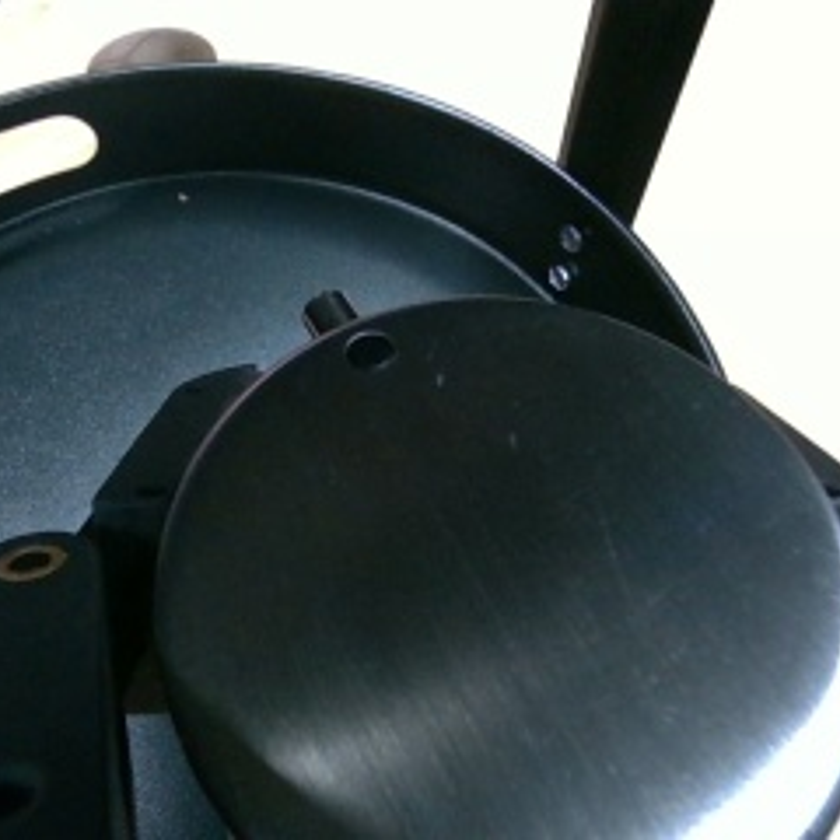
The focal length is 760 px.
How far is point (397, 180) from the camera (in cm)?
23.3
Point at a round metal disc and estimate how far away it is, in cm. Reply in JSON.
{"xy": [505, 579], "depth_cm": 6.9}
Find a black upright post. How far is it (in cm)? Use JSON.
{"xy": [624, 89], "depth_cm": 16.0}
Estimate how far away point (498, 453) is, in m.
0.077
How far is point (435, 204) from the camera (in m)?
0.232
